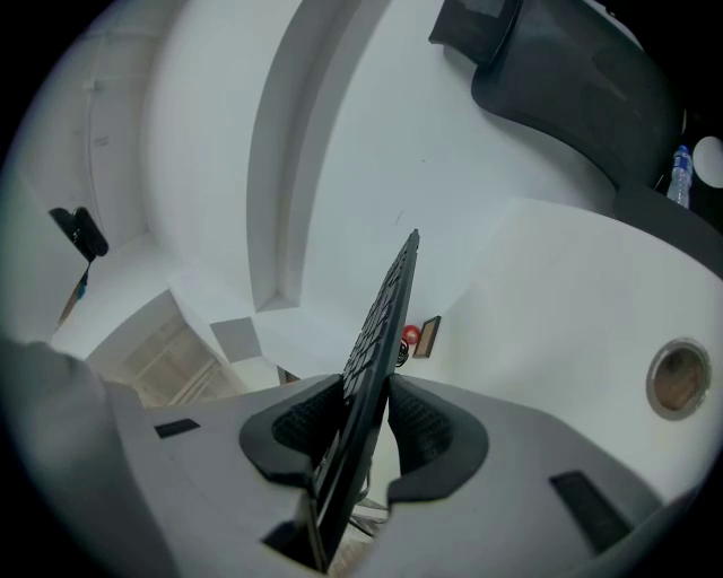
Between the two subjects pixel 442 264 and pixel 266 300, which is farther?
pixel 266 300

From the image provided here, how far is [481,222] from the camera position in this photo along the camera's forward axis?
1.230 feet

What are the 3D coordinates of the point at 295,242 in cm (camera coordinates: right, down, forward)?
(-22.5, -15.6, 53.0)

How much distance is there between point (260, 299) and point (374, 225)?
0.584m

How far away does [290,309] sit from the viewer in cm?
71.0

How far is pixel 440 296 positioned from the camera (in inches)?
20.41

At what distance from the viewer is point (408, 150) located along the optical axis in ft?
1.088

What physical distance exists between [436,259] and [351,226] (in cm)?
25.8

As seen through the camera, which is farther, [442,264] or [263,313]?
[263,313]

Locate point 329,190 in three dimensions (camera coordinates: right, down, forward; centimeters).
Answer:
(-9.4, -27.1, 42.3)

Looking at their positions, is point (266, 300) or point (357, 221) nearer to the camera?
point (357, 221)

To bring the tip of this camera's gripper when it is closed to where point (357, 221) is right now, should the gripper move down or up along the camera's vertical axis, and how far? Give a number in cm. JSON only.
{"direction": "up", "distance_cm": 24.1}

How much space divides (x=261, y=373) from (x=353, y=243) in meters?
0.848

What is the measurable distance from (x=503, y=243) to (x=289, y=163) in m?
0.601

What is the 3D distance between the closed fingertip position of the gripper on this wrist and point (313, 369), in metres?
0.706

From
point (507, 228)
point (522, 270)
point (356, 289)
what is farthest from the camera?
point (356, 289)

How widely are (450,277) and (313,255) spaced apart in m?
0.435

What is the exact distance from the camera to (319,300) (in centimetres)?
64.5

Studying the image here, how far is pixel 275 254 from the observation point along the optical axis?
576mm

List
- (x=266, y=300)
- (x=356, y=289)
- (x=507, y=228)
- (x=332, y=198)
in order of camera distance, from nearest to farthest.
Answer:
1. (x=507, y=228)
2. (x=332, y=198)
3. (x=356, y=289)
4. (x=266, y=300)

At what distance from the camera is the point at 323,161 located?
38.3 cm

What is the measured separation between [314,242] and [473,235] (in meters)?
0.464

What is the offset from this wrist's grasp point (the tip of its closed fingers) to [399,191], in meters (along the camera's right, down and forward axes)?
(0.096, -0.299, 0.283)

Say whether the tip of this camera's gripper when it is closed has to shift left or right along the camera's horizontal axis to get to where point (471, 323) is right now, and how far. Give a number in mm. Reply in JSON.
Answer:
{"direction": "right", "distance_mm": 264}

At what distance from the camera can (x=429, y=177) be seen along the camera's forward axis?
354 mm

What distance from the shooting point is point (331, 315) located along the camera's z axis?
26.42 inches

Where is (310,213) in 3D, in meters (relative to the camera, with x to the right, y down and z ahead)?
(-0.159, -0.224, 0.469)
